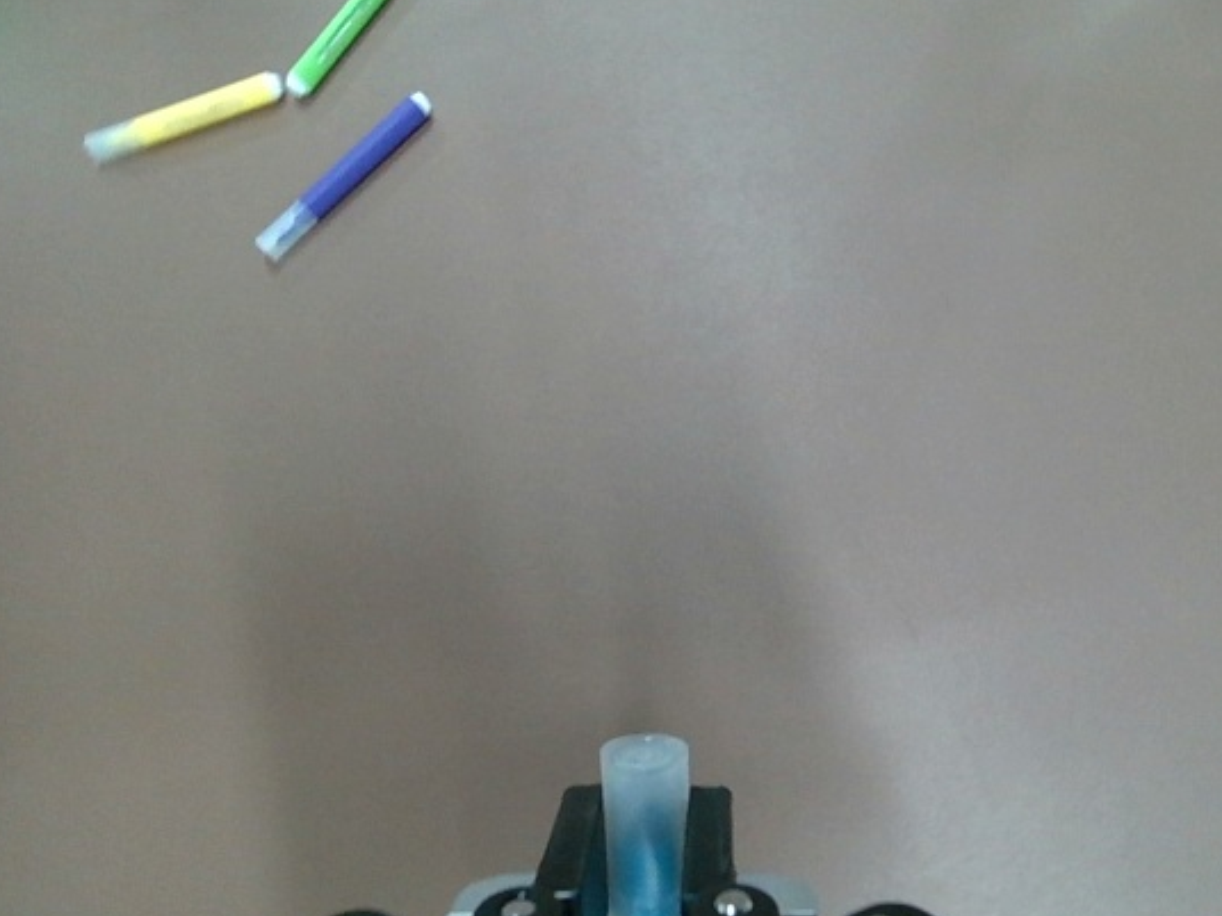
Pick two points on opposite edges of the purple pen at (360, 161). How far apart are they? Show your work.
Real size ≈ 13.3 cm
Endpoints: (264, 251), (427, 99)
Size in the image = sqrt((427 - 264)^2 + (251 - 99)^2) = 223 px
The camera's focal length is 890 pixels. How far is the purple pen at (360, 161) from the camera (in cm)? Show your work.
Depth = focal length * real size / size in the image = 890 * 13.3 / 223 = 53.1 cm
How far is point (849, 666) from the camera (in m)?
0.398
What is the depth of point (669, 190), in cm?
48.9
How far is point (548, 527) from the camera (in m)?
0.441
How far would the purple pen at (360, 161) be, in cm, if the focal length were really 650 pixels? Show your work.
Depth = focal length * real size / size in the image = 650 * 13.3 / 223 = 38.8 cm
